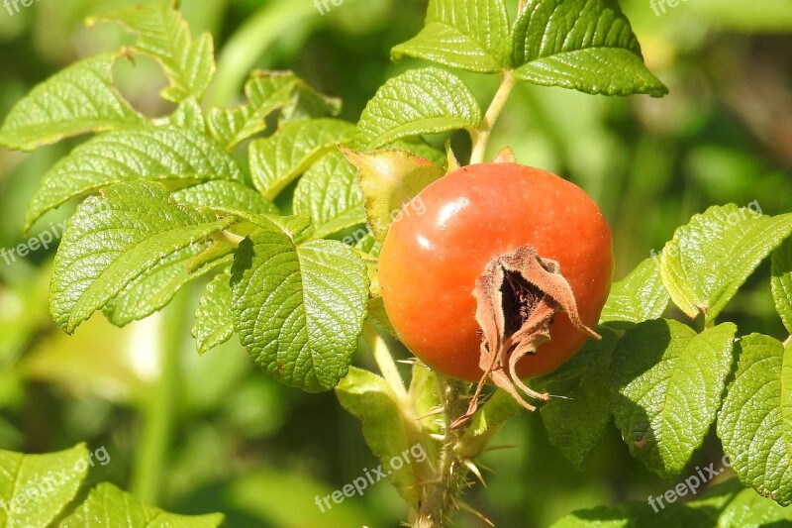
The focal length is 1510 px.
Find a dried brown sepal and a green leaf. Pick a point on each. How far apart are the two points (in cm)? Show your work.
Dried brown sepal: at (517, 319), depth ≈ 15.6 cm
Green leaf: at (133, 164), depth ≈ 18.6 cm
Gap in the image plane ≈ 4.8 cm
Depth gap = 18.6 − 15.6 = 3.0 cm
Total distance = √(gap in the image plane² + depth gap²) = √(4.8² + 3.0²) = 5.7 cm
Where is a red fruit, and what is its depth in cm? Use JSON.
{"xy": [480, 237], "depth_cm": 15.4}
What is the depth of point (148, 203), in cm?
16.4
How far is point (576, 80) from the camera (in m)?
0.178
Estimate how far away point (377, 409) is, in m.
0.179
